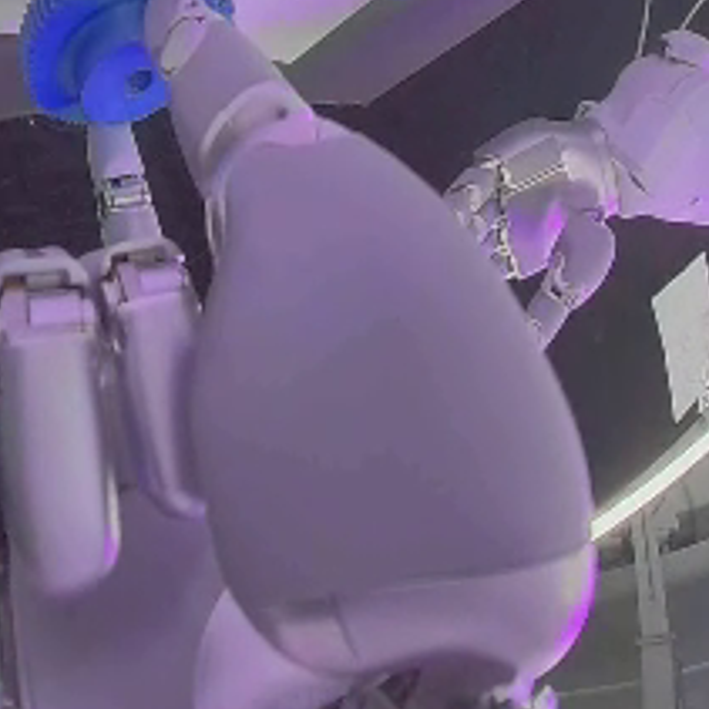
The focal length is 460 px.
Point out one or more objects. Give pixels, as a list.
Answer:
- gear [109, 25]

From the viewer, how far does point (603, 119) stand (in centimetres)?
28.2

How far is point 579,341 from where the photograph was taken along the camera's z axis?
1.11 meters

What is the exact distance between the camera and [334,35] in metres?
0.35

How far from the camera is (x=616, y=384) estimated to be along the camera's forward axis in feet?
3.74

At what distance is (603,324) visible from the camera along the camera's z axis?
1.11 meters

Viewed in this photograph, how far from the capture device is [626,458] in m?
1.18

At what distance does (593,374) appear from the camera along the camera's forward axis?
44.36 inches

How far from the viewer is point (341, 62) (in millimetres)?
433
